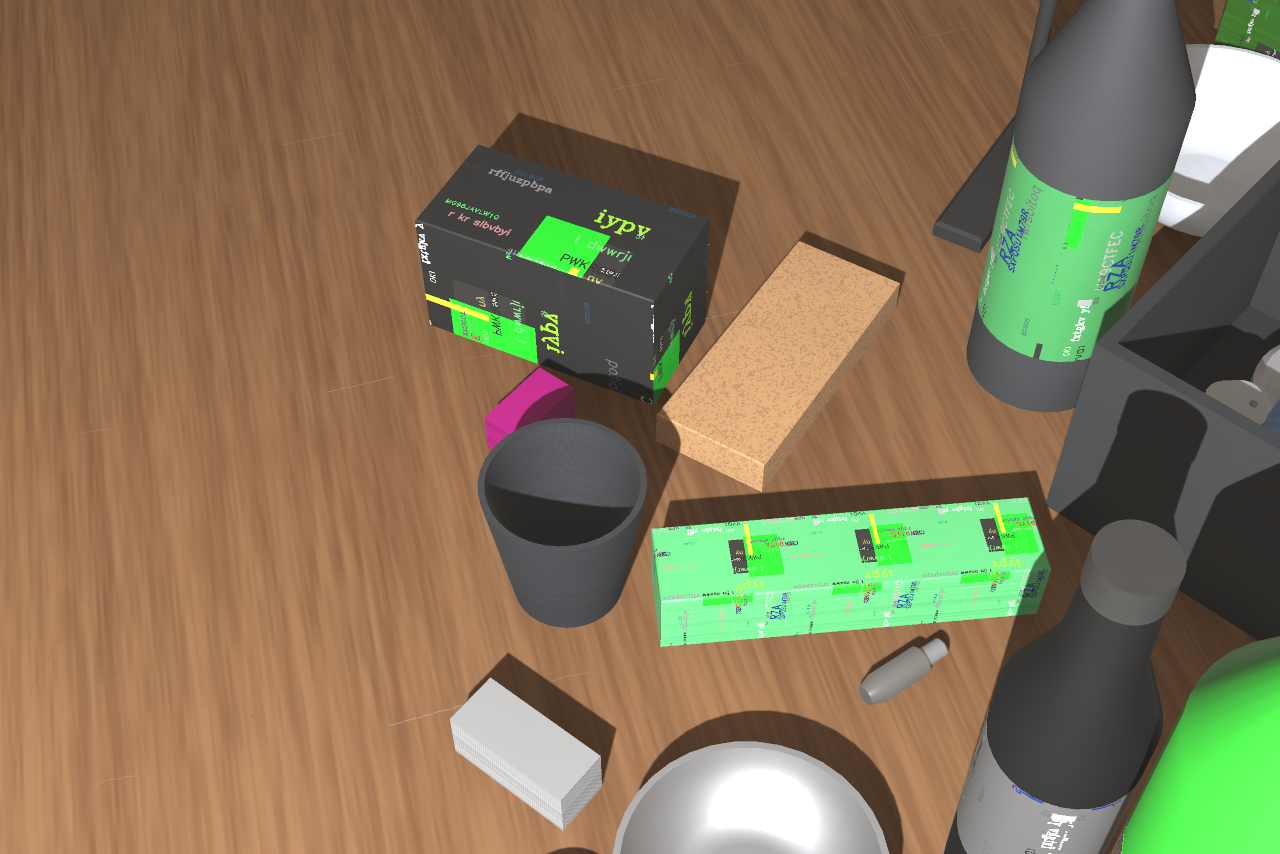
What is the depth value of the spot at pixel (x=796, y=51)?
1.064 m
the cup located at (x=564, y=507) further than 0.6 m from cam
yes
What's the length of the vector from the box located at (x=564, y=272) to the spot at pixel (x=796, y=51)?
0.326 m
Please determine how far apart the cup located at (x=564, y=507) and the spot at pixel (x=1197, y=773) are.
0.386 m
distance camera the spot at pixel (x=1197, y=773)
0.469 m
Under 0.5 m from the camera, the box located at (x=564, y=272)?
no
In the actual world, the spot at pixel (x=630, y=29) is how far from the spot at pixel (x=885, y=293)?
0.303 m
The spot at pixel (x=630, y=29) is it farther from camera than the spot at pixel (x=885, y=293)?
yes
